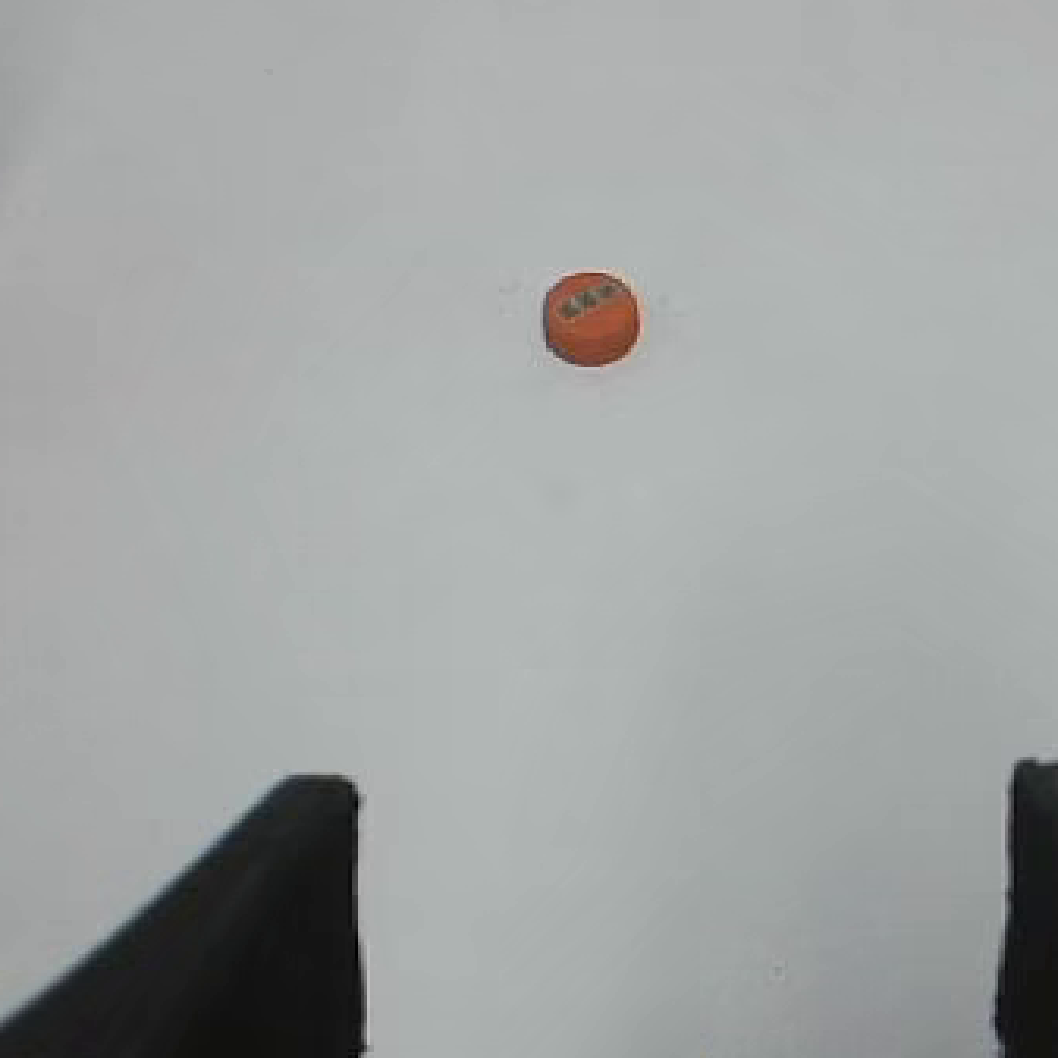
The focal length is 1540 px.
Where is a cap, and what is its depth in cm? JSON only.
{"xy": [591, 321], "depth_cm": 45.9}
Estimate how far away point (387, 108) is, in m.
0.534
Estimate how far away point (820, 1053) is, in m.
0.349
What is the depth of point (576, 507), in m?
0.437
